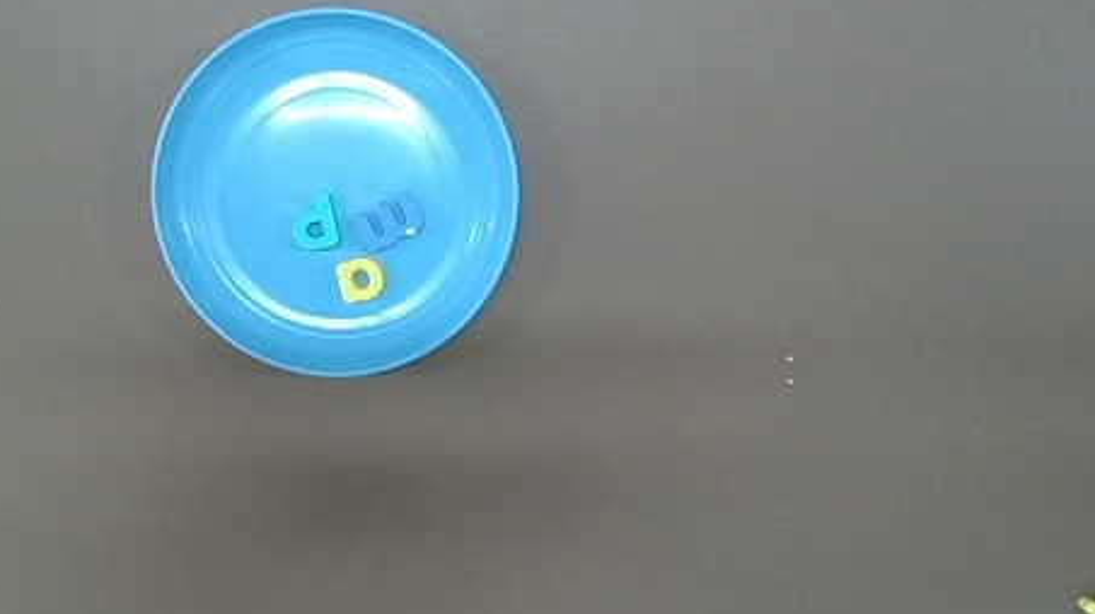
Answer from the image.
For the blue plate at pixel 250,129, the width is 19.7cm.
